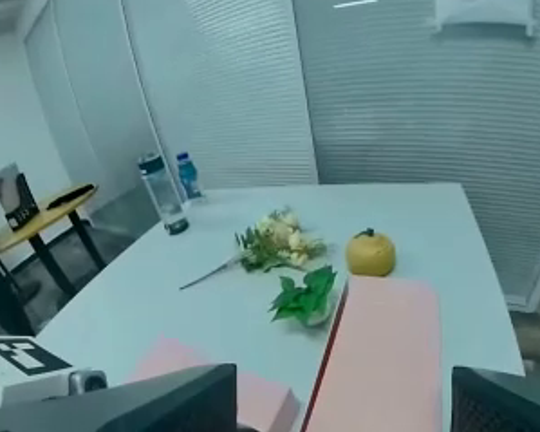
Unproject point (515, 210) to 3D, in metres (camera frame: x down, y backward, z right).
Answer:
(-0.038, -0.826, 0.985)

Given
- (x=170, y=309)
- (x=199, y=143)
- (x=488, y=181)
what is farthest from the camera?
(x=199, y=143)

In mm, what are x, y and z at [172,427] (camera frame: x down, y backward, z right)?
(50, -56, -26)

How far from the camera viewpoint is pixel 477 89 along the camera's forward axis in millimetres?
730

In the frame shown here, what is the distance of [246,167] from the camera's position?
4.866ft

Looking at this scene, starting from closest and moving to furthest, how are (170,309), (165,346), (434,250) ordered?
1. (165,346)
2. (434,250)
3. (170,309)

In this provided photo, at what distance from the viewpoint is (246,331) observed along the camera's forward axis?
461 millimetres

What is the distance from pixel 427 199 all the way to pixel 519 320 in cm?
95.2

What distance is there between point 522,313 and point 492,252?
405mm

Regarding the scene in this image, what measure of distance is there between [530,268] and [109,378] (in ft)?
5.07

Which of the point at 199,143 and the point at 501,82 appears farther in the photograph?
the point at 199,143

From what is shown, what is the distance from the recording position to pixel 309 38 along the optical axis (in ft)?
3.21

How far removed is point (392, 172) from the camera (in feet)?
3.49

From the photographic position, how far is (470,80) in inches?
28.79

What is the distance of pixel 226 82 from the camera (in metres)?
1.29

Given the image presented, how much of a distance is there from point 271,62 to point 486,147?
943mm

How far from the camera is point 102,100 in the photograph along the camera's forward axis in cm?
193.8

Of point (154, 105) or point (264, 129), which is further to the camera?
point (154, 105)

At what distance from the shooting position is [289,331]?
17.15 inches

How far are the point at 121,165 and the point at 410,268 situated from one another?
234.5 cm

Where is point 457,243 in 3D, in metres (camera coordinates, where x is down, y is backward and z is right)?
(0.056, -0.496, 0.403)

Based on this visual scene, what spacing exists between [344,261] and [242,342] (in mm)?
262

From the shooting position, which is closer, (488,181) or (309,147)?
(488,181)
